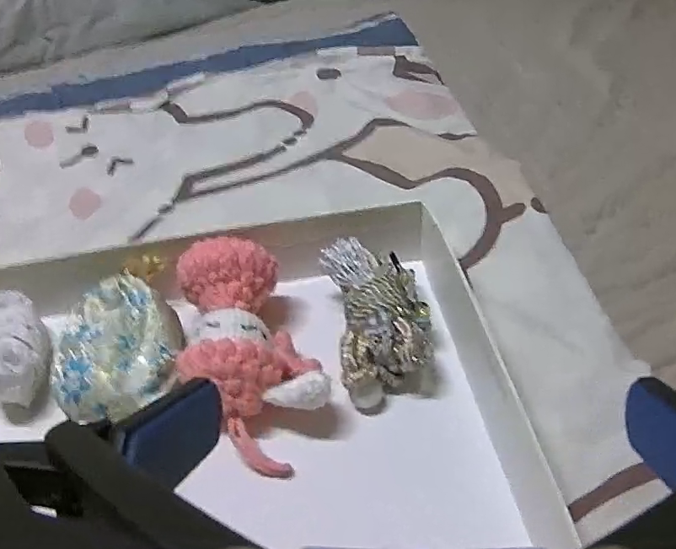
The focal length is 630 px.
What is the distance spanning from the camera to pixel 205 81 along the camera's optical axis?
23.70 inches

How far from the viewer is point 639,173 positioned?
49.9 centimetres

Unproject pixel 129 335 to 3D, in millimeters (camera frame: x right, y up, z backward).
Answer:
(-121, -36, -348)

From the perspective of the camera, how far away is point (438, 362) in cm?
35.9

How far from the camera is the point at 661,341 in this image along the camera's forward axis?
1.235ft

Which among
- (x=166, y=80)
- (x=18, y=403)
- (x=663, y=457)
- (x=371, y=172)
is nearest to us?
(x=663, y=457)

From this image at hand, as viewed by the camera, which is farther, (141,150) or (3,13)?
(3,13)

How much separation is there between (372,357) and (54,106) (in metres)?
0.47

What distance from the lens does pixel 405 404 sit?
0.34 metres

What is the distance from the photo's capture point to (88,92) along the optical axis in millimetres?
624

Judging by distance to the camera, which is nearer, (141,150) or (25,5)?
(141,150)

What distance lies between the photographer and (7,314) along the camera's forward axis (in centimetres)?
35.7

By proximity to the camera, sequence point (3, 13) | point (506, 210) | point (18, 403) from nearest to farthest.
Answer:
point (18, 403) → point (506, 210) → point (3, 13)

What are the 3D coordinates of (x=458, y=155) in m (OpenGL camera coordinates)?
(0.093, 0.092, -0.474)

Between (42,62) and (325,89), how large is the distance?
1.345ft

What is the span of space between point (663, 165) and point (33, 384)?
527 millimetres

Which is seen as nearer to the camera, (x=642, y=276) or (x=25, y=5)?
(x=642, y=276)

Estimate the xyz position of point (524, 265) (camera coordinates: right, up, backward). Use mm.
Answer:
(119, 5, -388)

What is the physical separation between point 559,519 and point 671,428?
0.16m

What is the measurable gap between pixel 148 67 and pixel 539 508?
61.2 cm

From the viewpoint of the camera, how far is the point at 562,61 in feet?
2.10

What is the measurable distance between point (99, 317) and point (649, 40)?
689mm

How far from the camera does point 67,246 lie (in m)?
0.46
